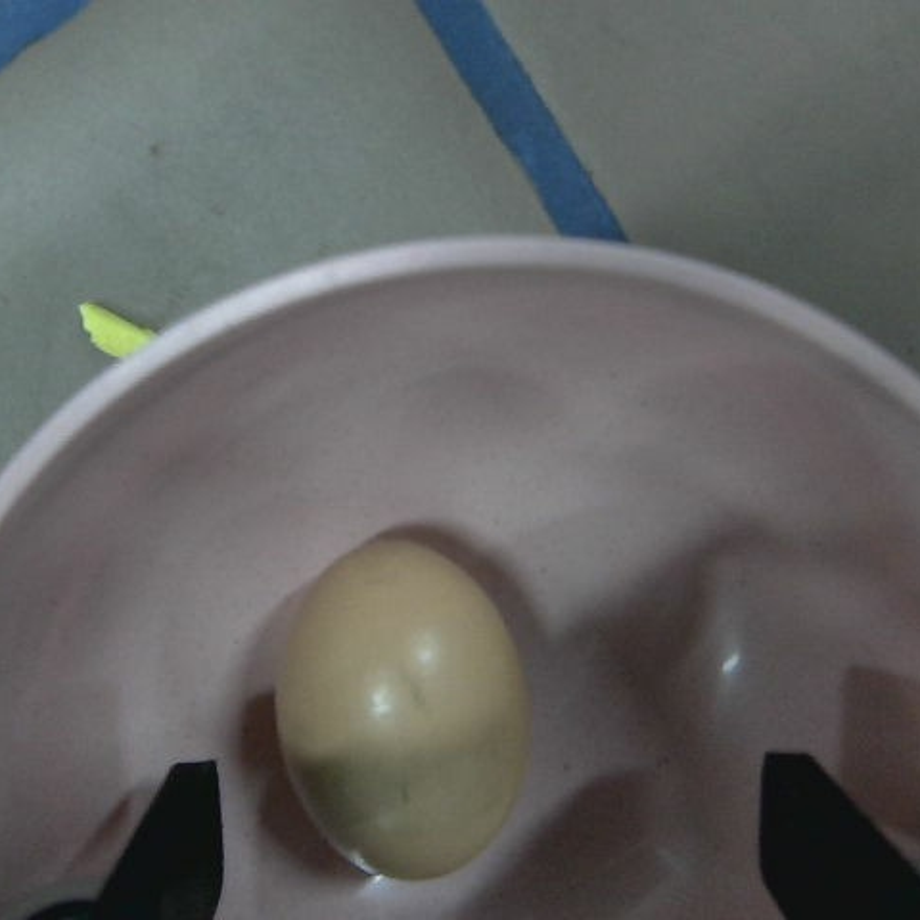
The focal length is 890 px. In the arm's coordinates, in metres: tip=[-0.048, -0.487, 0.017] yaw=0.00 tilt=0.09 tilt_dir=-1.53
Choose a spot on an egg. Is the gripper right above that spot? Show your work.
Egg: pixel (399, 708)
Going straight down, the gripper lands at: (483, 781)
Offset right in the image: about -0.014 m
Offset up in the image: about 0.022 m
Image right, in the arm's axes = (cos(yaw), sin(yaw)) = (cos(0.00), sin(0.00)) = (1.000, 0.000)
Image up, in the arm's axes = (-sin(yaw), cos(yaw)) = (0.000, 1.000)
Move = offset right * image right + offset up * image up = -0.014 * (1.000, 0.000) + 0.022 * (0.000, 1.000) = (-0.014, 0.022) m
New position = tip + move = (-0.048, -0.487) + (-0.014, 0.022) = (-0.062, -0.465) m
Distance to move = sqrt((-0.014)^2 + 0.022^2) = 0.026 m
Lined up (within 0.02 m)? 0.026 >= 0.02, so no
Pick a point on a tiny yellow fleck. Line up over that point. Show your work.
Tiny yellow fleck: pixel (114, 332)
Going straight down, the gripper lands at: (483, 781)
Offset right in the image: about -0.067 m
Offset up in the image: about 0.080 m
Image right, in the arm's axes = (cos(yaw), sin(yaw)) = (cos(0.00), sin(0.00)) = (1.000, 0.000)
Image up, in the arm's axes = (-sin(yaw), cos(yaw)) = (0.000, 1.000)
Move = offset right * image right + offset up * image up = -0.067 * (1.000, 0.000) + 0.080 * (0.000, 1.000) = (-0.067, 0.080) m
New position = tip + move = (-0.048, -0.487) + (-0.067, 0.080) = (-0.115, -0.407) m
Distance to move = sqrt((-0.067)^2 + 0.080^2) = 0.104 m
Lined up before moving (within 0.02 m)? 0.104 >= 0.02, so no
